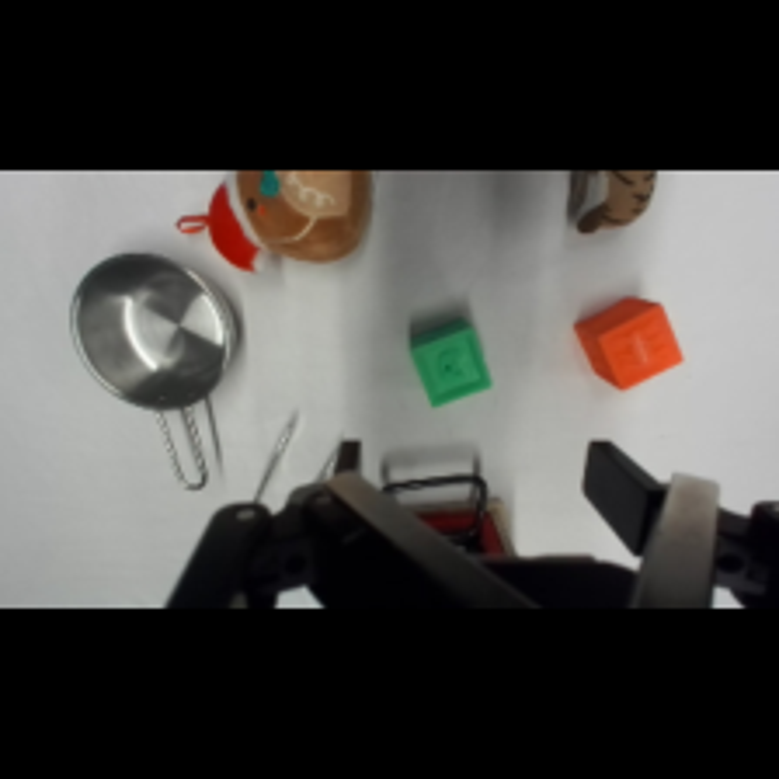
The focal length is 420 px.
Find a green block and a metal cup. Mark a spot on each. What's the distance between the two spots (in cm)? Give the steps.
Green block: at (450, 359), depth ≈ 35.5 cm
Metal cup: at (154, 332), depth ≈ 39.7 cm
Difference across the image ≈ 27.5 cm
Depth difference = 39.7 - 35.5 = 4.2 cm
Distance = √(difference across the image² + depth difference²) = √(27.5² + 4.2²) = 27.8 cm
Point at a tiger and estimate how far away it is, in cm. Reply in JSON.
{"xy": [610, 196], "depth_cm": 30.7}
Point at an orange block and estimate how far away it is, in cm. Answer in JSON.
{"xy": [627, 342], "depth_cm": 33.8}
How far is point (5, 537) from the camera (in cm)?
47.2
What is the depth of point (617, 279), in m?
0.378
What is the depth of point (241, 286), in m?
0.386
